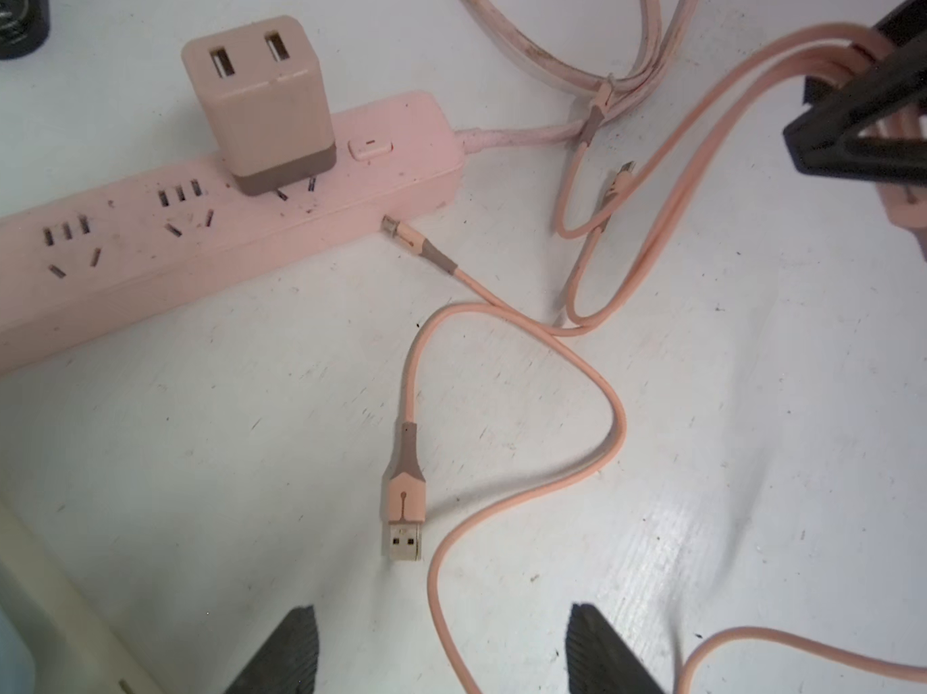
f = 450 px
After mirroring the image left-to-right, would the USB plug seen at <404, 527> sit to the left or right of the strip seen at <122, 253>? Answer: left
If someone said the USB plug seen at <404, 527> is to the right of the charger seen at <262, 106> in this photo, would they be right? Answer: yes
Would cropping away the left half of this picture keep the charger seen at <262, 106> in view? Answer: no
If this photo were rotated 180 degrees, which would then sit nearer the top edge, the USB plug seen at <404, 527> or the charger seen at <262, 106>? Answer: the USB plug
